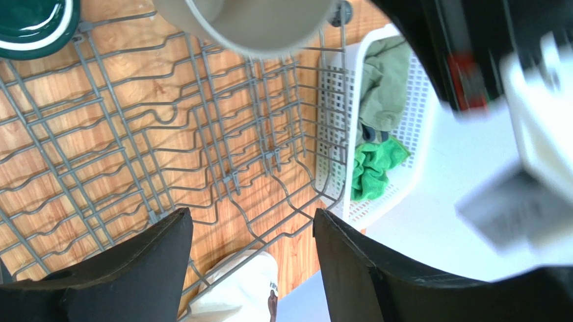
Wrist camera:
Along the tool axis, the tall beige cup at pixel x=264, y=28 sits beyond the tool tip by 0.10 meters.
